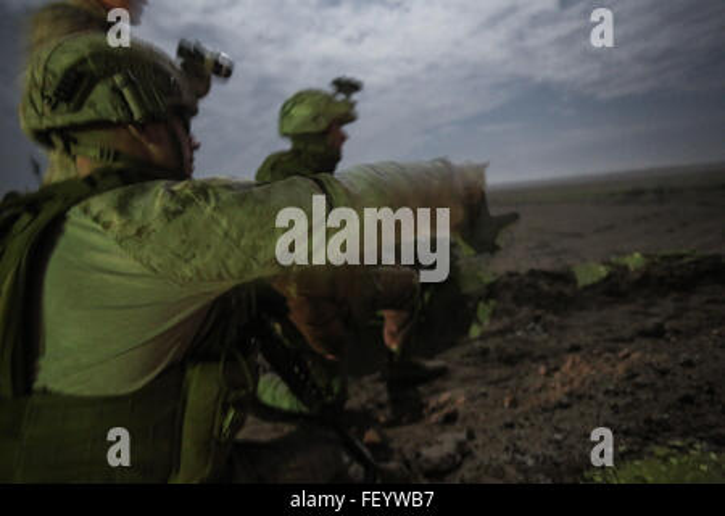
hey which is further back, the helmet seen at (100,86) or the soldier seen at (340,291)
soldier
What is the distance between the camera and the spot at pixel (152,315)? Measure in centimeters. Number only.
79.6
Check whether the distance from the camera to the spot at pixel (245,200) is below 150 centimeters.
yep
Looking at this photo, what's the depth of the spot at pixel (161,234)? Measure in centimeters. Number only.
70.0
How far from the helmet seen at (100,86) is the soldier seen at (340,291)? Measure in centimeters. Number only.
88.8
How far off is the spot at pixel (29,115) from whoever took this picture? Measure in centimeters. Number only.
84.1
